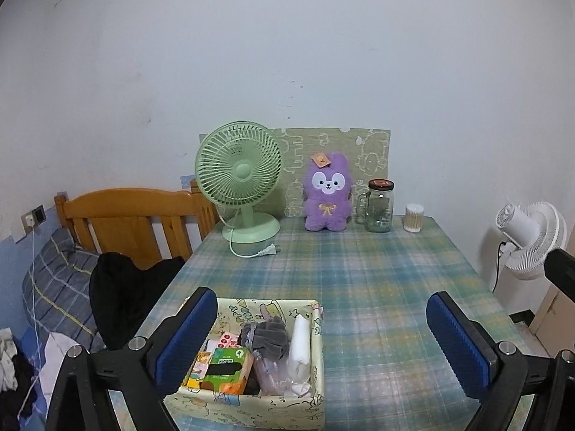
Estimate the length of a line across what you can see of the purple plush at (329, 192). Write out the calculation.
Physical size ≈ 13.0 cm
Opposite edges: (304, 192), (350, 192)
Size in the image = 350 − 304 = 46 px
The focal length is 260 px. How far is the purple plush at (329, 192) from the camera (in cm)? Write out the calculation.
Distance = focal length × physical size / size in the image = 260 × 13.0 / 46 = 73.5 cm
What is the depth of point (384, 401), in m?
0.273
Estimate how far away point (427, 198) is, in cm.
81.4
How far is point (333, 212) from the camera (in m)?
0.716
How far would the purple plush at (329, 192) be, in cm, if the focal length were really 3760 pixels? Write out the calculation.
Distance = focal length × physical size / size in the image = 3760 × 13.0 / 46 = 1062.6 cm
